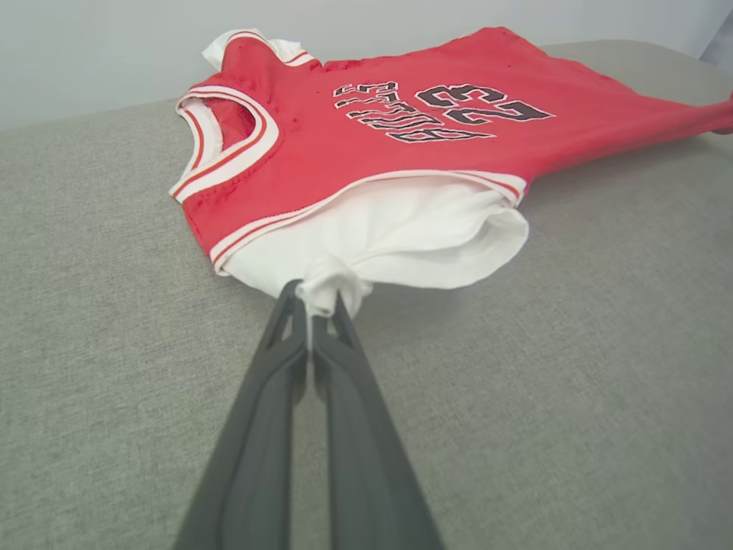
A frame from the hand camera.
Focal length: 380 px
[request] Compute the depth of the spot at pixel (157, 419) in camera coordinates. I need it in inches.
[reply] 6.0
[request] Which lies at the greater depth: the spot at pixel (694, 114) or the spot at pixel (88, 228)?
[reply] spot at pixel (694, 114)
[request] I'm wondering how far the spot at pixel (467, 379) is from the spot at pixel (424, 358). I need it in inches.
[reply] 0.8
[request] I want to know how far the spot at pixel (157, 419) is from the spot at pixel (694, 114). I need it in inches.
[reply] 15.9
